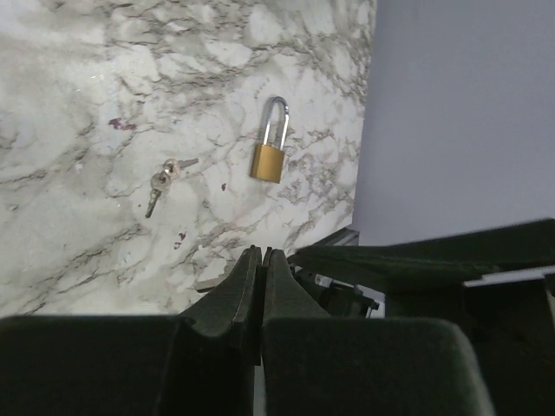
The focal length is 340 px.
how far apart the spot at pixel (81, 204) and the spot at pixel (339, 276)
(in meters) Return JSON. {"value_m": 0.213}
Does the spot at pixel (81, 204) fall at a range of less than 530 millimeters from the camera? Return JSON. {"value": true}
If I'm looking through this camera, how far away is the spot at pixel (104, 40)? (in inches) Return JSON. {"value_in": 10.3}
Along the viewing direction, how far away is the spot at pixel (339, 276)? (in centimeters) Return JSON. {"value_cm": 18.7}
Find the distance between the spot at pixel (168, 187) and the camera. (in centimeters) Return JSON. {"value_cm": 33.8}
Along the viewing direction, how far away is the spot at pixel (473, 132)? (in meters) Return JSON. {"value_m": 0.670}
